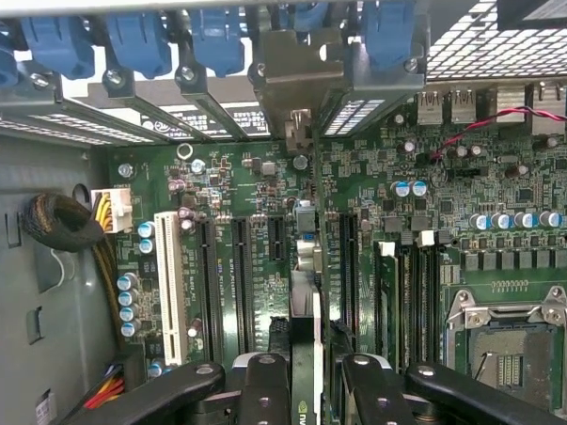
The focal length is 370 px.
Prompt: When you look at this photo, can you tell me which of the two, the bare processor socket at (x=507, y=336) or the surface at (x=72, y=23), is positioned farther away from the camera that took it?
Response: When the bare processor socket at (x=507, y=336) and the surface at (x=72, y=23) are compared by camera distance, the farther is the bare processor socket at (x=507, y=336).

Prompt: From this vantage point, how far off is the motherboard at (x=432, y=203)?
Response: Seen from the camera, the motherboard at (x=432, y=203) lies at a depth of 21.1 cm.

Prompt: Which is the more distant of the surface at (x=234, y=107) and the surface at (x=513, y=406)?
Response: Comparing the surface at (x=234, y=107) with the surface at (x=513, y=406), the object at greater depth is the surface at (x=234, y=107).

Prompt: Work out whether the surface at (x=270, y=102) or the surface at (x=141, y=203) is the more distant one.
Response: For the surface at (x=270, y=102) versus the surface at (x=141, y=203), the deeper object is the surface at (x=141, y=203).

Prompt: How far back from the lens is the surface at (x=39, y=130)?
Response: Seen from the camera, the surface at (x=39, y=130) lies at a depth of 14.4 cm.

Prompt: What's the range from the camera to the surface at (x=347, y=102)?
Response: From the viewpoint of this photo, the surface at (x=347, y=102) is 11.7 cm away.

